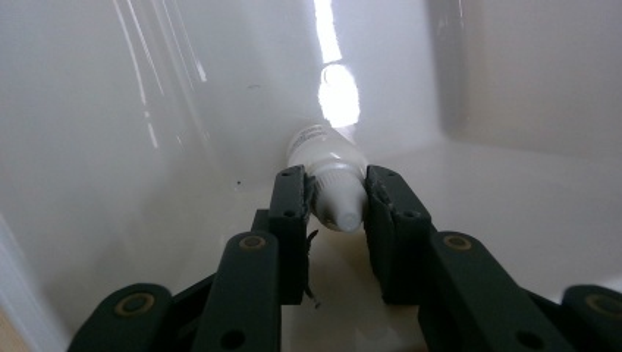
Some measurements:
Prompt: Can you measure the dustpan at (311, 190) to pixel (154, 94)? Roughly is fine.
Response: No dustpan in this image.

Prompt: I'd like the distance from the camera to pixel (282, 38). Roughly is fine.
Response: About 16 cm.

